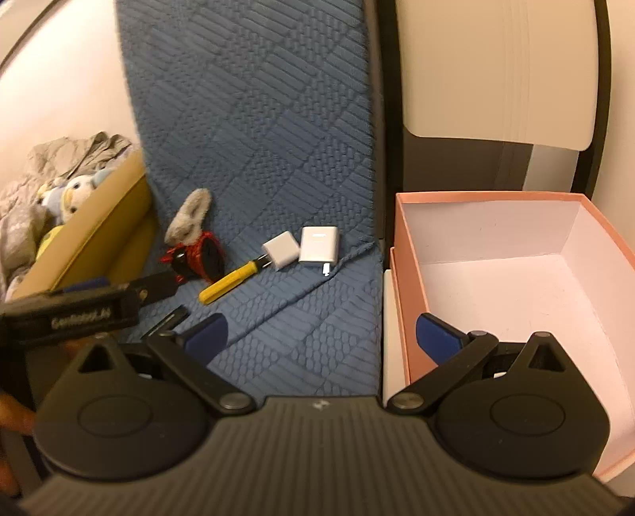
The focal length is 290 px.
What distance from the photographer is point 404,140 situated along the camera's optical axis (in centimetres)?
31.5

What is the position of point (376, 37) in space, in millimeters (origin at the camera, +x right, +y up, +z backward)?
(60, 229, -255)

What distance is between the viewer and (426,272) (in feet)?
1.284

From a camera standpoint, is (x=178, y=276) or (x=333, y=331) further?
(x=178, y=276)

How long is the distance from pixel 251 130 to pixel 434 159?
640 millimetres

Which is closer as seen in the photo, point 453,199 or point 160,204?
point 453,199

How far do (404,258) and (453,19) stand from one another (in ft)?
0.921

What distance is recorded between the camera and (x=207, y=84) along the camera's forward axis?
323 millimetres

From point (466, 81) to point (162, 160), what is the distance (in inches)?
17.19

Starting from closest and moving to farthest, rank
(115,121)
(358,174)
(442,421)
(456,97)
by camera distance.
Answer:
(442,421)
(456,97)
(358,174)
(115,121)

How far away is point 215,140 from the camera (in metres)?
0.371

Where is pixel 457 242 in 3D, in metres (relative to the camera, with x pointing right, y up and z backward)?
(0.189, 0.005, -0.373)

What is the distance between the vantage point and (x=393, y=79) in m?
0.271

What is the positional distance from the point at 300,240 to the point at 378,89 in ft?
0.812

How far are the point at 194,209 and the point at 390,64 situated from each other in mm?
345

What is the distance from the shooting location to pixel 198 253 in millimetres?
381

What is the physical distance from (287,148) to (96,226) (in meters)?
0.292

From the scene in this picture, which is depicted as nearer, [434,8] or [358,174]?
[434,8]

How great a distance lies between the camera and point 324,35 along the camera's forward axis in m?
0.271

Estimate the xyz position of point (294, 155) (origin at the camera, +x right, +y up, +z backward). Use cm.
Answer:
(-3.6, 12.0, -37.2)

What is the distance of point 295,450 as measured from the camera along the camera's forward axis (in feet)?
0.138

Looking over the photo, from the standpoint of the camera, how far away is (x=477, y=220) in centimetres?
34.7

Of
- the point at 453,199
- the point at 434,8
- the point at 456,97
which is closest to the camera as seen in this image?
the point at 434,8
